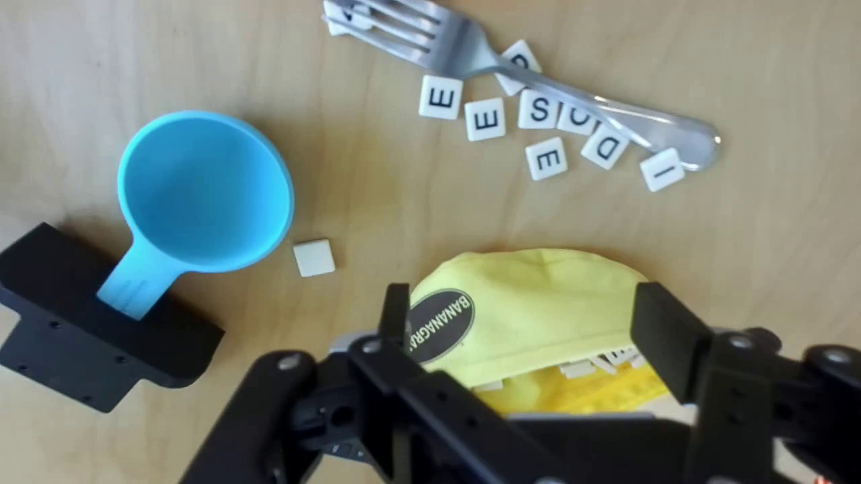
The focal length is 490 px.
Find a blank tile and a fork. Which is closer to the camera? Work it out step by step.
Blank tile: at (315, 257), depth ≈ 26.2 cm
Fork: at (464, 44), depth ≈ 22.4 cm
Compare the depths: 22.4 < 26.2
Closer: fork
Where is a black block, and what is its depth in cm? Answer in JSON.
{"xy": [94, 335], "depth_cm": 21.9}
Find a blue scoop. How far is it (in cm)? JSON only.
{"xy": [205, 191], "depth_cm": 23.7}
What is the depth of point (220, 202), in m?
0.239
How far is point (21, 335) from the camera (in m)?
0.216
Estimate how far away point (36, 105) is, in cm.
22.0
